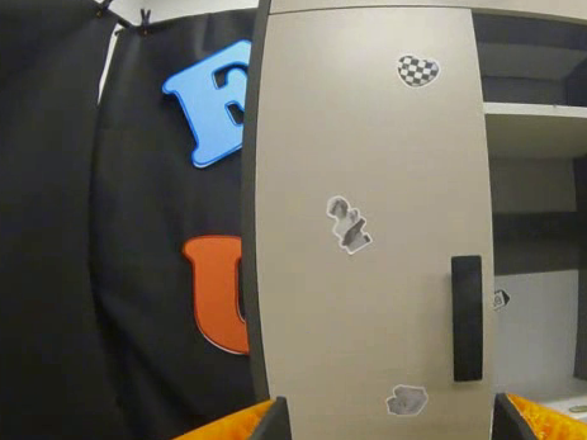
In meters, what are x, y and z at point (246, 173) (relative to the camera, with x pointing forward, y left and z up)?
(0.425, 0.051, 0.055)

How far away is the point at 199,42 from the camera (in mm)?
950

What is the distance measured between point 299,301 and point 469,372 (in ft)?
0.63

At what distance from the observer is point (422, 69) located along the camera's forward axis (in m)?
0.40

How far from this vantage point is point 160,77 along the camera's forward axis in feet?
3.14

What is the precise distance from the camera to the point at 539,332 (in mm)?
614

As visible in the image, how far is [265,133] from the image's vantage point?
1.391 ft

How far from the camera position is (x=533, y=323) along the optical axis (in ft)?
2.03

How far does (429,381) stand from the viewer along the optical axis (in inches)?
14.82

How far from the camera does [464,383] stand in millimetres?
369

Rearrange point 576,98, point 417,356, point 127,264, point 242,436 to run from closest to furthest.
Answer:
point 242,436, point 417,356, point 576,98, point 127,264

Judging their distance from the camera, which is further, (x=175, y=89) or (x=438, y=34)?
(x=175, y=89)

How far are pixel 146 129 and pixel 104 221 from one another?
0.872 ft

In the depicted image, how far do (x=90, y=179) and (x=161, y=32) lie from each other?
0.48m

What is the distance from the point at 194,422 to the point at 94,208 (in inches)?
24.96

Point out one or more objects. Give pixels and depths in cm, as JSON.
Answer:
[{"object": "handle", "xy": [467, 317], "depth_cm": 35.8}]

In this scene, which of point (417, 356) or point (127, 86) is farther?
point (127, 86)

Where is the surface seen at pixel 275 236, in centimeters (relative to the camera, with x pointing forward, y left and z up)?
(41.4, 1.9, -1.9)
